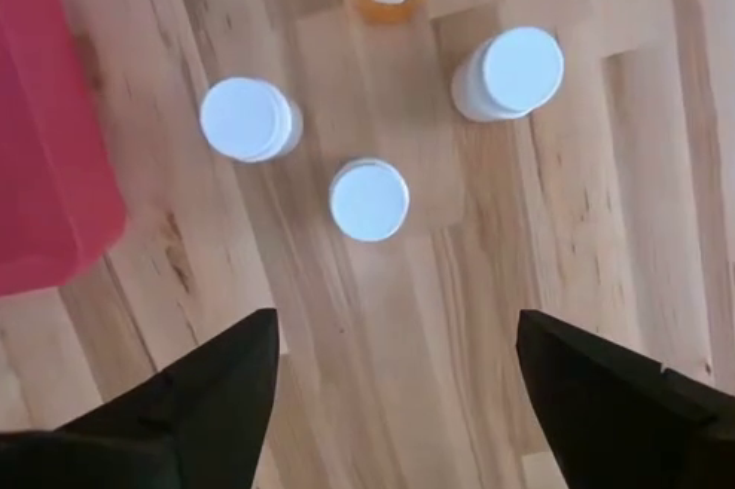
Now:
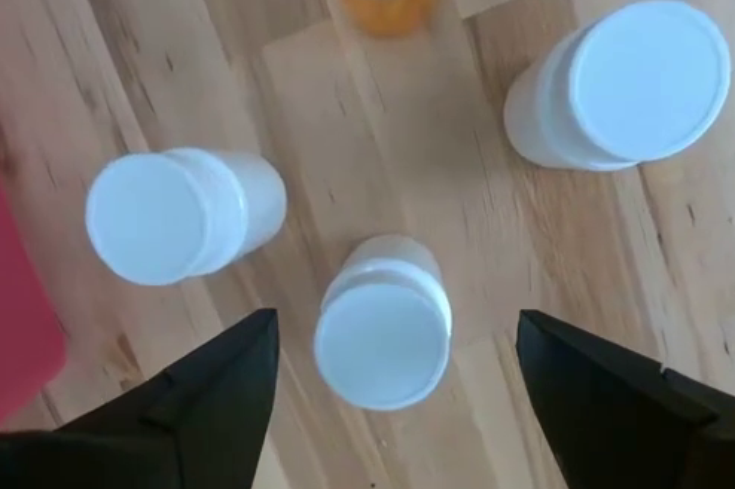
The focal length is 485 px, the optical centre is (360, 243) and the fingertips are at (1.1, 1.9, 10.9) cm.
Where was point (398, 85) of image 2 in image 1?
[384, 56]
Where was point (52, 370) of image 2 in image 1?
[113, 239]
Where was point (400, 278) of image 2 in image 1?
[385, 167]
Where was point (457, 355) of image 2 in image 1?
[407, 242]
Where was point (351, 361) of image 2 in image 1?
[353, 208]
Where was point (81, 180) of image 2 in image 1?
[151, 94]
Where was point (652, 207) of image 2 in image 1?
[536, 153]
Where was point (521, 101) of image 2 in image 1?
[460, 75]
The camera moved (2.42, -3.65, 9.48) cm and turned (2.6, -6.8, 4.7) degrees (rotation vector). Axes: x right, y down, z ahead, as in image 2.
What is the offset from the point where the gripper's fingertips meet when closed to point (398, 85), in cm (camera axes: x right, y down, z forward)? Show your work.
Same point in image 1: (384, 56)
Lens distortion: small
With the camera's turn undone = (384, 56) rotated by (-2.6, 6.8, -4.7) degrees = (427, 75)
Parallax in x = 427 − 398 = 29 px
Pixels from centre = 427 − 360 = 67 px
Depth = (focal length × move right − pixels from centre × move ahead) / parallax = (485 × 2.42 − 67 × 9.48) / 29 = (1173.7 − 635.16) / 29 = 538.54 / 29 = 18.6 cm
Right of the camera = (x − centre x) × depth / focal length = (398 − 360) × 18.6 / 485 = 1.5 cm
Down from the camera = (y − centre y) × depth / focal length = (85 − 243) × 18.6 / 485 = -6.1 cm
Offset = (right, down, depth) − fingertips = (1.5, -6.1, 18.6) − (1.1, 1.9, 10.9) = (0.4, -8.0, 7.7) cm
If I closed now, would that point be between the fingertips? no
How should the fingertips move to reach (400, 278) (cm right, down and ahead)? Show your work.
Same point in image 1: (385, 167)
Lens distortion: small
With the camera's turn undone = (385, 167) rotated by (-2.6, 6.8, -4.7) degrees = (437, 184)
Parallax in y = 184 − 278 = -94 px
Pixels from centre = 184 − 243 = -59 px
Depth = (focal length × move down − pixels from centre × move ahead) / parallax = (485 × (-3.65) − (-59) × 9.48) / (-94) = (-1770.25 − (-559.32)) / (-94) = -1210.93 / (-94) = 12.9 cm
Right of the camera = (x − centre x) × depth / focal length = (400 − 360) × 12.9 / 485 = 1.1 cm
Down from the camera = (y − centre y) × depth / focal length = (278 − 243) × 12.9 / 485 = 0.9 cm
Offset = (right, down, depth) − fingertips = (1.1, 0.9, 12.9) − (1.1, 1.9, 10.9) = (0.0, -1.0, 2.0) cm
If I closed now, would that point be between the fingertips? no
